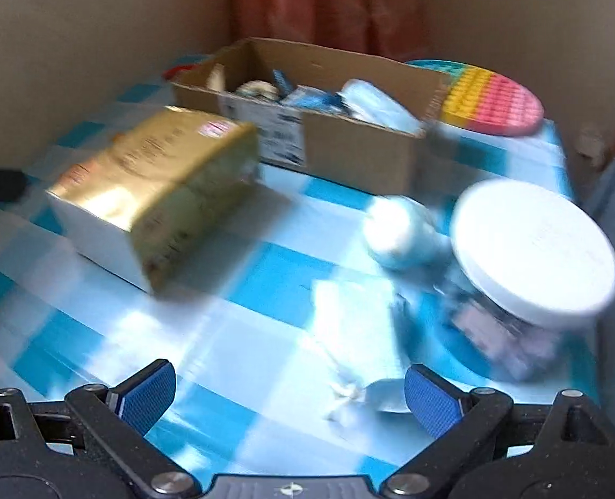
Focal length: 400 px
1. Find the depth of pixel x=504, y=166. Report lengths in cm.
35.6 centimetres
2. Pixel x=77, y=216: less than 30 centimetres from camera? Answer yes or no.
yes
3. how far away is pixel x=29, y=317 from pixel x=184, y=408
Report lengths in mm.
143 millimetres
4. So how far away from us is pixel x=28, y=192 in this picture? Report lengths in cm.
33.9 centimetres
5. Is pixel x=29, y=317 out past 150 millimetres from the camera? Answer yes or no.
yes
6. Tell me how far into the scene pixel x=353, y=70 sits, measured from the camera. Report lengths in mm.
376 millimetres
